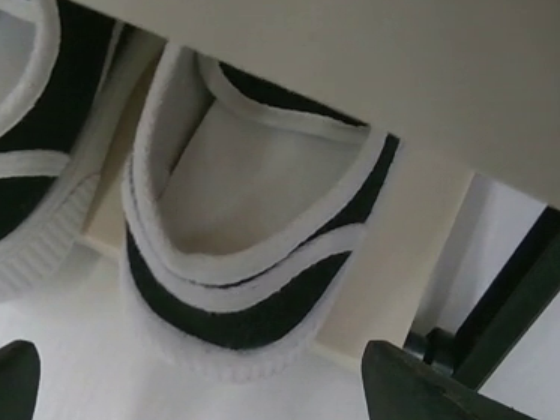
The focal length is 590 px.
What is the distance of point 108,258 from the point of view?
0.828ft

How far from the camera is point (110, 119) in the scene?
0.212m

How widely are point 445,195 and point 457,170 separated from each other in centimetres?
1.2

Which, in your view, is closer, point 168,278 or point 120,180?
point 168,278

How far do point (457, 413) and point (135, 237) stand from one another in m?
0.094

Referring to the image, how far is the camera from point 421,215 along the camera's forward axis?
0.238 metres

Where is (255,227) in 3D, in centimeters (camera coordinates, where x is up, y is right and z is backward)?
(-0.5, -0.7, -16.7)

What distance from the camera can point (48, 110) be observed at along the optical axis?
0.561 ft

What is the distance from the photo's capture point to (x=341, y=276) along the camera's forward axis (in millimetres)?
179

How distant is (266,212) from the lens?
0.169 m

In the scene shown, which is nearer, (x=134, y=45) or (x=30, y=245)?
(x=30, y=245)

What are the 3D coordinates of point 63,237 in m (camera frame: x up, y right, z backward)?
(-0.010, -0.079, -0.209)

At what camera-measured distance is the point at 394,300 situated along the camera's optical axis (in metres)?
0.227

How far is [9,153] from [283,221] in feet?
0.265

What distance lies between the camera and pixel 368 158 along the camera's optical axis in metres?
0.168

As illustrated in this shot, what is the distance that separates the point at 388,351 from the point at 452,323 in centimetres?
12.8

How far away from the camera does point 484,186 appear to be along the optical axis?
0.272 metres

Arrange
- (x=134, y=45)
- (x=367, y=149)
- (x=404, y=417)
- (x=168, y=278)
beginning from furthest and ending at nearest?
(x=134, y=45), (x=367, y=149), (x=168, y=278), (x=404, y=417)

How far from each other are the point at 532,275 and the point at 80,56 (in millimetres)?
160

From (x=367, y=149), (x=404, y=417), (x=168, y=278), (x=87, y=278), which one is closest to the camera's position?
(x=404, y=417)

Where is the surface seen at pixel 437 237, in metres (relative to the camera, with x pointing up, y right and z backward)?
(-0.011, 0.061, -0.236)

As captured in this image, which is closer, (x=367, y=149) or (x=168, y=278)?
(x=168, y=278)

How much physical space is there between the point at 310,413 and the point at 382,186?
0.112 metres
